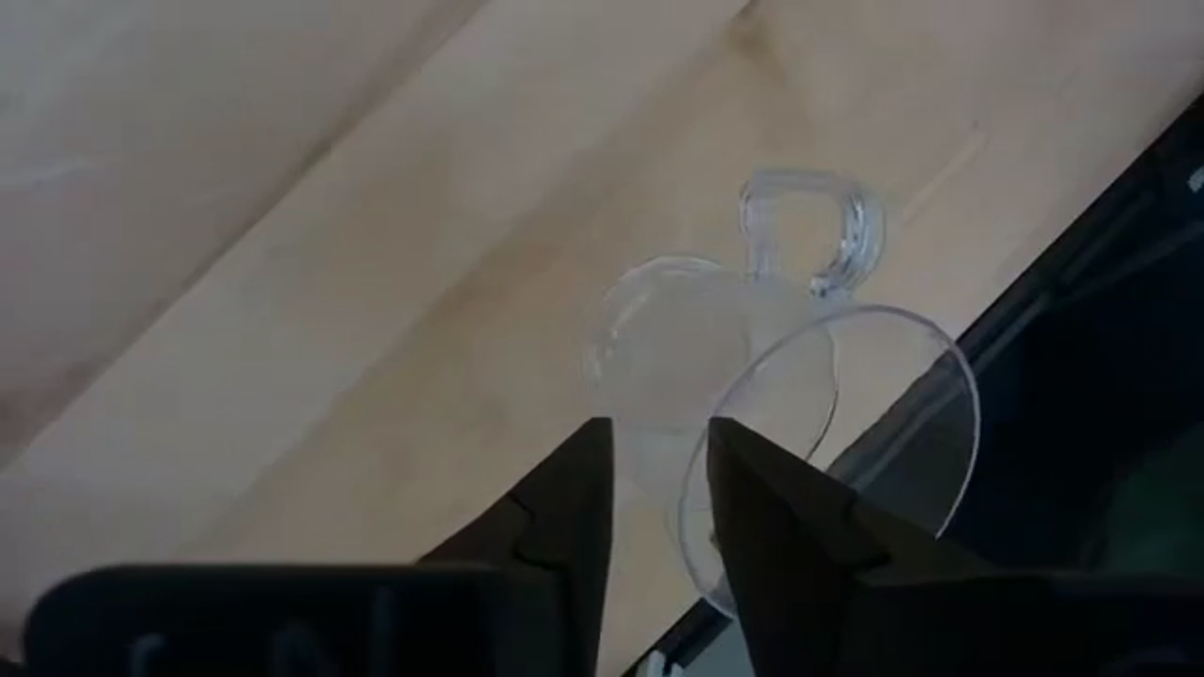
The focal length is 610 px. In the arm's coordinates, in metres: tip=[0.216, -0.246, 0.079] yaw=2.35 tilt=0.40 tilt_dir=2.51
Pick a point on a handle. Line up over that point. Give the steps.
Handle: at (776, 181)
Going straight down, the gripper lands at: (525, 327)
Error right in the image ≈ 0.090 m
Error up in the image ≈ 0.044 m
Image right, in the arm's axes = (cos(yaw), sin(yaw)) = (cos(2.35), sin(2.35)) = (-0.703, 0.711)
Image up, in the arm's axes = (-sin(yaw), cos(yaw)) = (-0.711, -0.703)
Move = error right · image right + error up · image up = 0.090 · (-0.703, 0.711) + 0.044 · (-0.711, -0.703) = (-0.095, 0.033) m
Goal = tip + move = (0.216, -0.246) + (-0.095, 0.033) = (0.121, -0.213) m
Length of the move = √((-0.095)² + 0.033²) = 0.101 m
Lined up already (within 0.02 m)? 0.101 ≥ 0.02, so no
